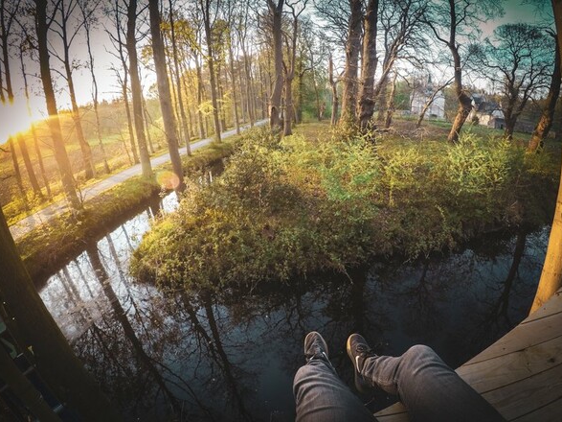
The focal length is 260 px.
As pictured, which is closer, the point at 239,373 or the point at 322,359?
the point at 322,359

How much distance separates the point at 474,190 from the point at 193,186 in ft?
25.1

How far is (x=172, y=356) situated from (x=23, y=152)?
17.0 m

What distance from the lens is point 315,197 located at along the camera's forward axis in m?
7.49

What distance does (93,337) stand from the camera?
4.90m

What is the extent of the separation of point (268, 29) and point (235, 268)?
53.3 ft

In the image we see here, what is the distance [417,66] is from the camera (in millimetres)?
10155

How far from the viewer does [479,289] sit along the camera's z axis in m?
5.39

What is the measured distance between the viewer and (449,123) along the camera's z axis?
3091cm

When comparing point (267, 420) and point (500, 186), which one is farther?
point (500, 186)

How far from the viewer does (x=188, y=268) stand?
5849 mm

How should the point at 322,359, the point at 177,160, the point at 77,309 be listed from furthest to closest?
the point at 177,160
the point at 77,309
the point at 322,359

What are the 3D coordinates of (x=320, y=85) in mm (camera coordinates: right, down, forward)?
(5065, -16083, 33000)

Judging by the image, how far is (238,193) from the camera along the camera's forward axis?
6.73 metres

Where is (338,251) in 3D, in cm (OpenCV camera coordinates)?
(136, 96, 606)

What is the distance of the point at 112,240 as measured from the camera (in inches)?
347

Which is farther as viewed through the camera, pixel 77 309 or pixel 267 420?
pixel 77 309

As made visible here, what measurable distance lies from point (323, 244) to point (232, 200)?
2520 mm

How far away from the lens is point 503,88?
1643 centimetres

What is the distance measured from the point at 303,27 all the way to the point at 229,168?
2240 cm

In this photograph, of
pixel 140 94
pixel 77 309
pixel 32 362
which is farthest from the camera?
pixel 140 94

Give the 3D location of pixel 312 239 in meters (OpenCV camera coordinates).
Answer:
(0.75, 0.67, 6.10)

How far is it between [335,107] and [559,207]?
2369 centimetres
